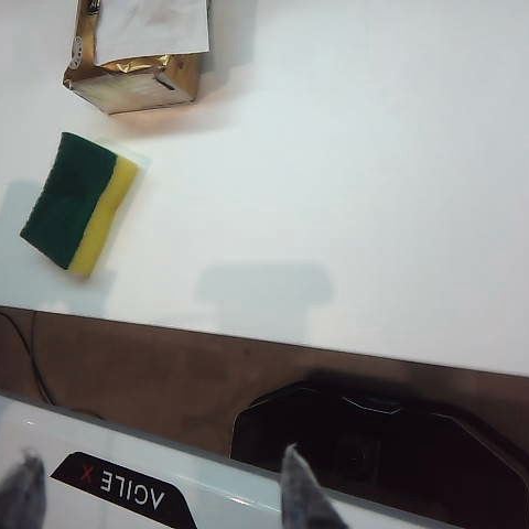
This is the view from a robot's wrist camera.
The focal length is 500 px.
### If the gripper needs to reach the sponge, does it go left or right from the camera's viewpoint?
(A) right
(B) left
B

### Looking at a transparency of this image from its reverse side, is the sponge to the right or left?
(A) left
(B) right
B

